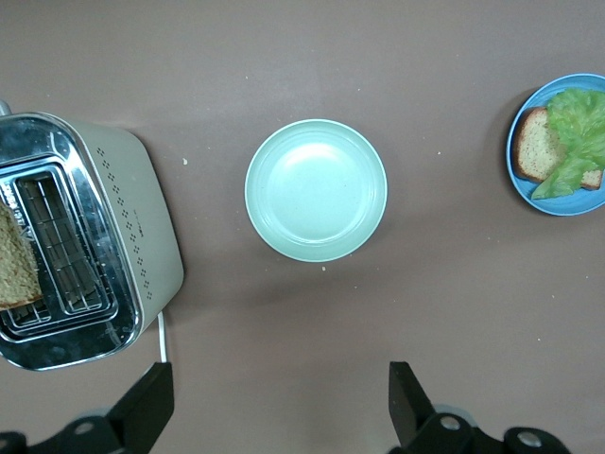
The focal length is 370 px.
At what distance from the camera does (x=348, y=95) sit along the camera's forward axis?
1.676ft

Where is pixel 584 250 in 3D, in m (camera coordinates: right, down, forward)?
(0.439, 0.030, 0.570)

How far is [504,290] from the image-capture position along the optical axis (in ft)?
1.89

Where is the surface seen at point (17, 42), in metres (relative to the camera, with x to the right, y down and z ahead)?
(-0.378, -0.248, 0.479)

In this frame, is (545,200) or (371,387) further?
(371,387)

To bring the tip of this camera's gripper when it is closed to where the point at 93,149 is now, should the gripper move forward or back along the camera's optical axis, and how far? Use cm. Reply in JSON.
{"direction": "forward", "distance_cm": 19.2}

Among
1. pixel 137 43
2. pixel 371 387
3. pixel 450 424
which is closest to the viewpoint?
pixel 450 424

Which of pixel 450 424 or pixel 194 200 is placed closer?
pixel 450 424

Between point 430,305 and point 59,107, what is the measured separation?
0.61 m

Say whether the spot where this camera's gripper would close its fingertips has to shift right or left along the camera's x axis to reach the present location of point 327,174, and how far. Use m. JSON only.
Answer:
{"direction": "right", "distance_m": 0.042}

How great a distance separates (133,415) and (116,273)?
0.907 ft

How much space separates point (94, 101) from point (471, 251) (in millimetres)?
586

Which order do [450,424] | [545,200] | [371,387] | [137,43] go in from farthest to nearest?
[371,387] > [545,200] > [137,43] > [450,424]

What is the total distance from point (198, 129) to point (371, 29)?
0.27 m

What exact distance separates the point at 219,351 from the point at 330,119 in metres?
0.39

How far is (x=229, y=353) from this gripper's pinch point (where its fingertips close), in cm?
44.2

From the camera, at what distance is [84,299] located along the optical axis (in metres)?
0.37

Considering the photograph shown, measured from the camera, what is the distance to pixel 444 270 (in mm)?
565

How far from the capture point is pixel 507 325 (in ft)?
1.93

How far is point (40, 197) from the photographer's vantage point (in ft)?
1.21

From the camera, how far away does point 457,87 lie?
516 millimetres

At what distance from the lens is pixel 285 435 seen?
0.60 m

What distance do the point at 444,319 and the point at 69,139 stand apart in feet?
1.81

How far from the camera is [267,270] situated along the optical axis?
0.55 metres

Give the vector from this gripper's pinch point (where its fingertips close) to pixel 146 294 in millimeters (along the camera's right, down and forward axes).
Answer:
(-160, 6, 227)

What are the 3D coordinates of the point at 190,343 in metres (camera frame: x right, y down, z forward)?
(-0.178, 0.175, 0.567)

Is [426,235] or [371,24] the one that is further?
[426,235]
